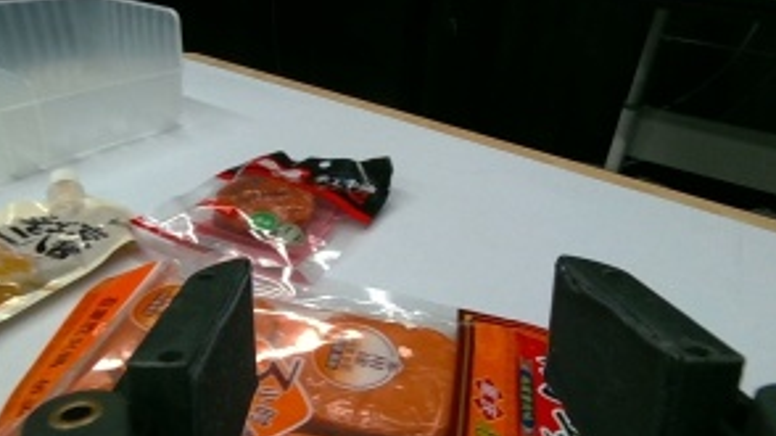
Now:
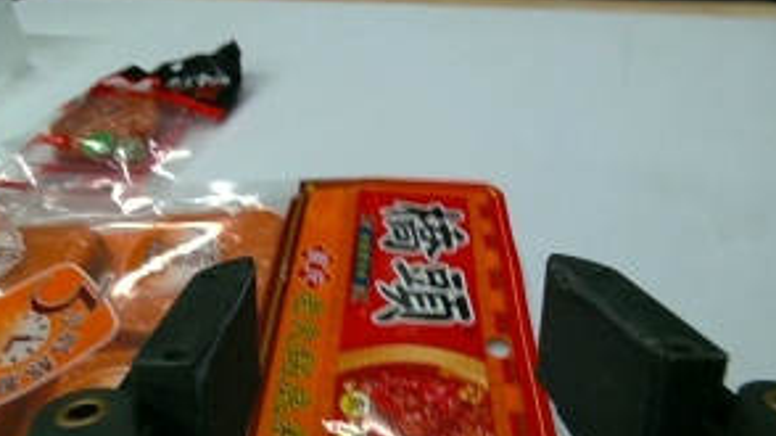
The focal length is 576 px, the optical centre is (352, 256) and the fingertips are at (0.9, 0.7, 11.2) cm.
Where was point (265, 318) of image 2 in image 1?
out of view
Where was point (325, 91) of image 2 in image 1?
[463, 223]
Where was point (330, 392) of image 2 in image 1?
out of view
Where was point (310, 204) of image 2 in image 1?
[476, 336]
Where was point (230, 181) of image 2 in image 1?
[386, 290]
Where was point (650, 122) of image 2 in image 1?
[769, 333]
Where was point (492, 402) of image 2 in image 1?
out of view
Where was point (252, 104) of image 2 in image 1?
[393, 218]
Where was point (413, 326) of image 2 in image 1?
out of view
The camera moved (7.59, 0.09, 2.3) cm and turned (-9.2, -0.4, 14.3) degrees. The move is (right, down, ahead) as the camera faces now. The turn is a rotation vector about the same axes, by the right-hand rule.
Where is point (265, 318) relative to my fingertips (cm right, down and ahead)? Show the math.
In image 1: out of view, so can't triangulate
Depth by eye ~ 18.7 cm
Right of the camera = (x - centre x) * depth / focal length = (265 - 352) * 18.7 / 576 = -2.8 cm
Down from the camera = (y - centre y) * depth / focal length = (318 - 256) * 18.7 / 576 = 2.0 cm
From the fingertips = (right, down, depth) - fingertips = (-2.8, 2.0, 18.7) - (0.9, 0.7, 11.2) = (-3.7, 1.3, 7.5) cm
Would closing now pinch that exact spot? no
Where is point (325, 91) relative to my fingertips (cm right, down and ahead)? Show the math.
In image 1: (463, 223)
Lens distortion: small
Corrected for the turn = (463, 223) rotated by (9.2, 0.4, -14.3) degrees = (446, 101)
Parallax in x = 446 - 325 = 121 px
Pixels from centre = 446 - 352 = 94 px
Depth = (focal length * move right - pixels from centre * move ahead) / parallax = (576 * 7.59 - 94 * 2.3) / 121 = (4371.84 - 216.2) / 121 = 4155.64 / 121 = 34.3 cm
Right of the camera = (x - centre x) * depth / focal length = (325 - 352) * 34.3 / 576 = -1.6 cm
Down from the camera = (y - centre y) * depth / focal length = (91 - 256) * 34.3 / 576 = -9.8 cm
From the fingertips = (right, down, depth) - fingertips = (-1.6, -9.8, 34.3) - (0.9, 0.7, 11.2) = (-2.5, -10.5, 23.1) cm
Would closing now pinch that exact spot? no
